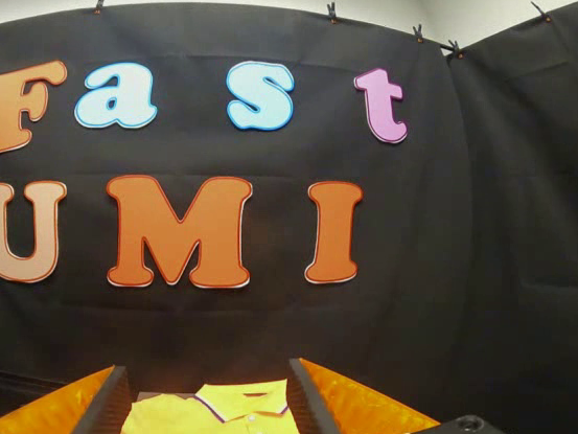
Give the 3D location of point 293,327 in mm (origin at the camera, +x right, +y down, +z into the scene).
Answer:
(23, 361, 939)

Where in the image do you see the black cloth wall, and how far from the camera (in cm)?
(180, 333), 83.5 cm

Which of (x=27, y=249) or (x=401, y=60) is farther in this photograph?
(x=401, y=60)

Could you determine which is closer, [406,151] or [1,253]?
[1,253]

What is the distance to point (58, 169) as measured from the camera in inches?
29.69

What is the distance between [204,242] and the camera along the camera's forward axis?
86.2cm

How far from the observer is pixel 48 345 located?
0.71 m

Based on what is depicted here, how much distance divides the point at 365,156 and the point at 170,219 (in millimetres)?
628

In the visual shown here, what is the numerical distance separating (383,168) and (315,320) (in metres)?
0.57

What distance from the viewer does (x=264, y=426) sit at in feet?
1.36

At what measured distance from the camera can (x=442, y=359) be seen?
43.93 inches

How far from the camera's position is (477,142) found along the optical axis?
1195 mm

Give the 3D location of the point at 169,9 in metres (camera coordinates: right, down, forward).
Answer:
(-0.344, -0.809, 0.901)

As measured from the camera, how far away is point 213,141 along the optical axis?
35.31 inches

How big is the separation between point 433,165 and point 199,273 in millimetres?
893

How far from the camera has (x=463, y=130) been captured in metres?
1.22

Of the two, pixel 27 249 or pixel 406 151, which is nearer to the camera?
pixel 27 249

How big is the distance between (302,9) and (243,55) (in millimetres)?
473
